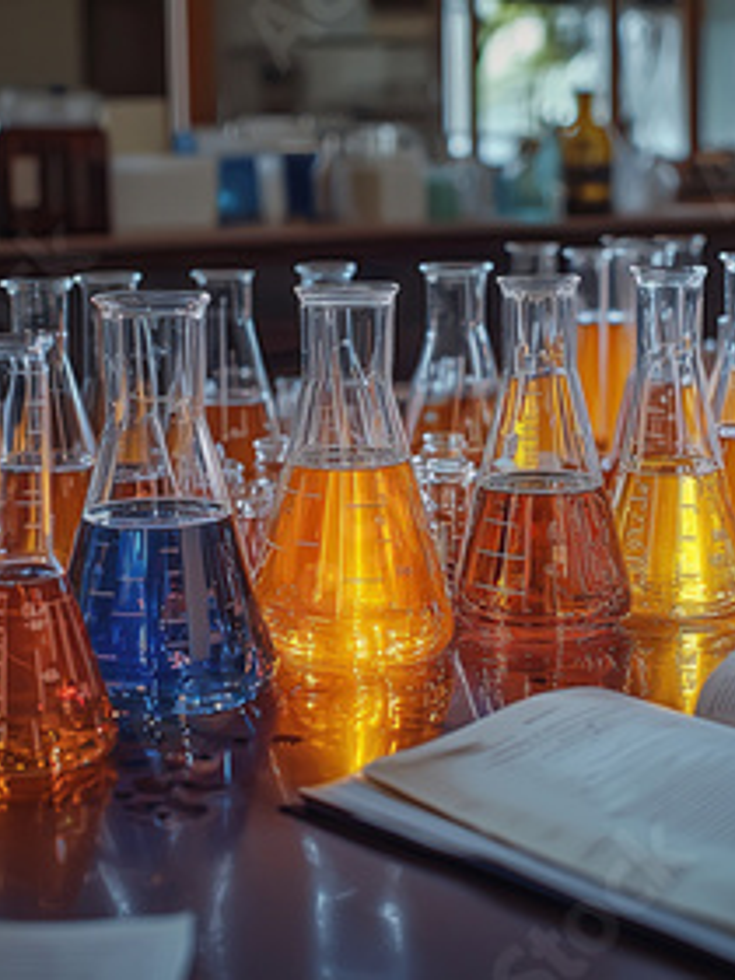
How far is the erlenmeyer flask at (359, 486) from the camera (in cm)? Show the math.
Endpoints: (299, 290), (367, 675)
Physical size ≈ 23.2 cm
Size in pixels = √((367 − 299)² + (675 − 290)²) = 391 px
Focal length ≈ 1750 px
Depth = focal length × physical size / size in pixels = 1750 × 23.2 / 391 = 103.8 cm
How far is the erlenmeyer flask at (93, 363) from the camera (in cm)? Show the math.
Endpoints: (135, 270), (92, 429)
Physical size ≈ 12.6 cm
Size in pixels = √((135 − 92)² + (429 − 270)²) = 165 px
Depth = focal length × physical size / size in pixels = 1750 × 12.6 / 165 = 133.6 cm
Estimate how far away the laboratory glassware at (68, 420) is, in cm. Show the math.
Endpoints: (11, 277), (66, 564)
Physical size ≈ 19.7 cm
Size in pixels = √((66 − 11)² + (564 − 277)²) = 292 px
Depth = focal length × physical size / size in pixels = 1750 × 19.7 / 292 = 118.1 cm
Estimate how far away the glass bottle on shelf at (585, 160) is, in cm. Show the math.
Endpoints: (586, 91), (585, 215)
Physical size ≈ 25.8 cm
Size in pixels = √((586 − 585)² + (215 − 91)²) = 124 px
Depth = focal length × physical size / size in pixels = 1750 × 25.8 / 124 = 364.1 cm
